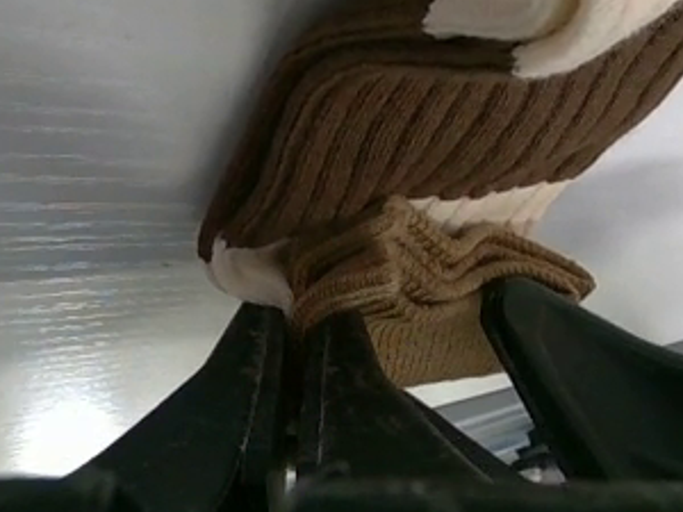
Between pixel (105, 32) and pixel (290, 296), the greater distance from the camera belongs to pixel (290, 296).
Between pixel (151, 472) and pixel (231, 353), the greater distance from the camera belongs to pixel (231, 353).
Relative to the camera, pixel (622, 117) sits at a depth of 0.138m.
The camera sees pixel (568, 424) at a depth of 0.142m.
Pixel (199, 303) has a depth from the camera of 0.161m.
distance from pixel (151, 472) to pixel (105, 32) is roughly 0.044m
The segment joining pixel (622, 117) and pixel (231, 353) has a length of 0.072m.
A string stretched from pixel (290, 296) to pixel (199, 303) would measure 0.032m.
